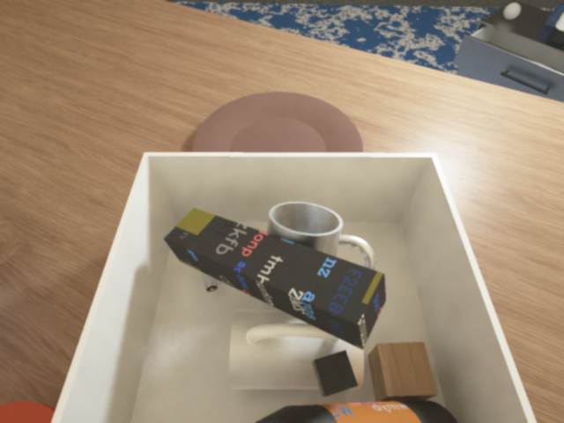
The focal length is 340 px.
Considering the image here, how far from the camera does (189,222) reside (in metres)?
0.329

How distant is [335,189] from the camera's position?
391 millimetres

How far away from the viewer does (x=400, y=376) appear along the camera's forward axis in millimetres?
296

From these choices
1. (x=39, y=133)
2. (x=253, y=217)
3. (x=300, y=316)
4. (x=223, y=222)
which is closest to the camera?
(x=300, y=316)

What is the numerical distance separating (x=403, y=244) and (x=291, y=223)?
0.162m

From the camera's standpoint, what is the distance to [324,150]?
1.712 feet

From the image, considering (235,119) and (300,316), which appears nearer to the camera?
(300,316)

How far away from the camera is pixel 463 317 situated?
288 mm

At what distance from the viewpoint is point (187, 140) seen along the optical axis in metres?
0.540

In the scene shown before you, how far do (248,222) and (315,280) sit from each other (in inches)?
8.24

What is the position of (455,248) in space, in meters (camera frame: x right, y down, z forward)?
(0.153, 0.032, 0.303)

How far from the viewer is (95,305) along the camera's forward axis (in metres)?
0.257

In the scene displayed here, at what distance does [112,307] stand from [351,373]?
195 mm

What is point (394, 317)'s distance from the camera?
37.0 centimetres

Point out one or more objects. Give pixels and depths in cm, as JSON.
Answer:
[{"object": "box", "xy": [283, 274], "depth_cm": 25.9}, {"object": "block", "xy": [401, 372], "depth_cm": 29.8}, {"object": "mug", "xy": [282, 353], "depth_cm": 28.6}, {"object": "cube", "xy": [334, 374], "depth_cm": 25.5}]

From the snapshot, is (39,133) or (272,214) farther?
(39,133)

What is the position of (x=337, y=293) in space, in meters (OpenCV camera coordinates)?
(0.039, 0.056, 0.237)

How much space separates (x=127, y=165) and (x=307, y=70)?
37.5cm
